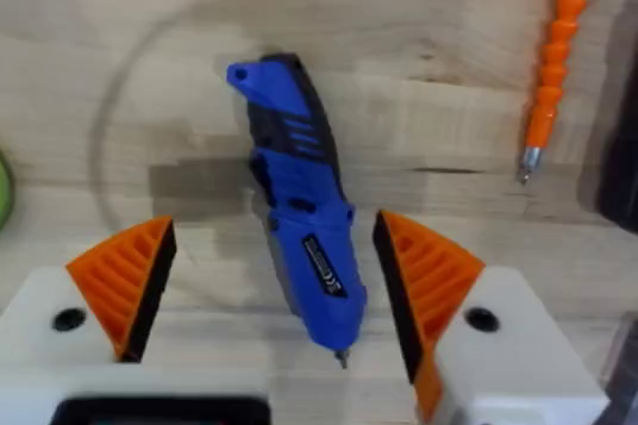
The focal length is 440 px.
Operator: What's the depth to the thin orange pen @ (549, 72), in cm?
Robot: 28.6 cm.
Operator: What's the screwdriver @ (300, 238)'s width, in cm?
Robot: 5.2 cm.
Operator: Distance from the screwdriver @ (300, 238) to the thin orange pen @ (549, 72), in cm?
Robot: 19.8 cm.
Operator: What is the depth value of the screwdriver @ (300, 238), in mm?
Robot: 270 mm.
